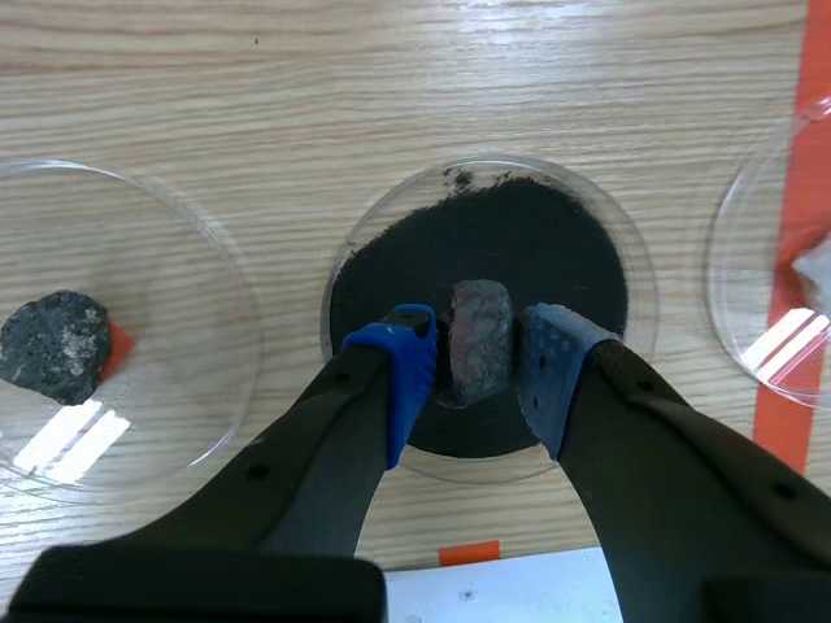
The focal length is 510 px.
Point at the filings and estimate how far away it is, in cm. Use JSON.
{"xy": [520, 248], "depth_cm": 14.5}
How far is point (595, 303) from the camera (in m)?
0.150
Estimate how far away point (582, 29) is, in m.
0.135
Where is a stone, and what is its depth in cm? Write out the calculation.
Pixel: (479, 340)
Edge pixels: (448, 342), (513, 342)
Apparent size = 513 - 448 = 65 px
True size ≈ 1.7 cm
Distance = focal length * true size / apparent size = 510 * 1.7 / 65 = 13.3 cm
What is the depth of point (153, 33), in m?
0.126
